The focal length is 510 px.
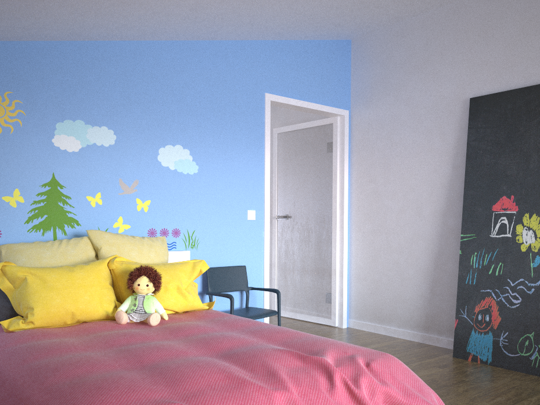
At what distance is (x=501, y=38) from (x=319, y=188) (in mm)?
2100

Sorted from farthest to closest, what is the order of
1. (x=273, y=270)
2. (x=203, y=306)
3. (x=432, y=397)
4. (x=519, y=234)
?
1. (x=273, y=270)
2. (x=519, y=234)
3. (x=203, y=306)
4. (x=432, y=397)

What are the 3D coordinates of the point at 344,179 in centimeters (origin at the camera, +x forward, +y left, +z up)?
(501, -72, 22)

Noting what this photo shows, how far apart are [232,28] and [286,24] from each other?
44 cm

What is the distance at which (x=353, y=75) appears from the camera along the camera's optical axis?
5.10 m

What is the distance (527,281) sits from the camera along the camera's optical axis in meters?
3.51

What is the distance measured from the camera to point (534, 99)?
3.67 metres

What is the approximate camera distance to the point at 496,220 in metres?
3.76

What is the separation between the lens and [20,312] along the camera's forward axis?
2675 mm

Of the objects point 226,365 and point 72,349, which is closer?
point 226,365

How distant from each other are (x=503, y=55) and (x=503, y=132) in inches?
23.3

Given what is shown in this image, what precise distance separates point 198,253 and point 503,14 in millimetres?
2929

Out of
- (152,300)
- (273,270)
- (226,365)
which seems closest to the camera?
(226,365)

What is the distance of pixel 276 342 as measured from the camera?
2.38 metres

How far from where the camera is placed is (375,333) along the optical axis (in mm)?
4719

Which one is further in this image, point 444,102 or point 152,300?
point 444,102

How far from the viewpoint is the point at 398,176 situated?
182 inches

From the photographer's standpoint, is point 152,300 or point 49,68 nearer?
point 152,300

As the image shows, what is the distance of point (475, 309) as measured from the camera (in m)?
3.77

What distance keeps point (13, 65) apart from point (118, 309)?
1.66 meters

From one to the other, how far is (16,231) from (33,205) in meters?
0.19

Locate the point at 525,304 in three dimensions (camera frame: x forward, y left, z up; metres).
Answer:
(3.50, -1.77, -0.70)

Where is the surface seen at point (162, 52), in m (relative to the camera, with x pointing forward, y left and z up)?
(3.86, 0.79, 1.10)
